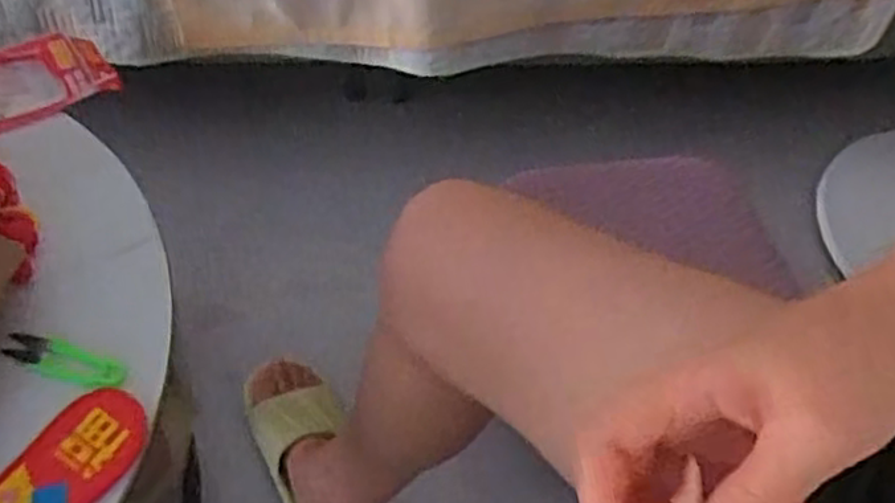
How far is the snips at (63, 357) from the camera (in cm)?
61.2
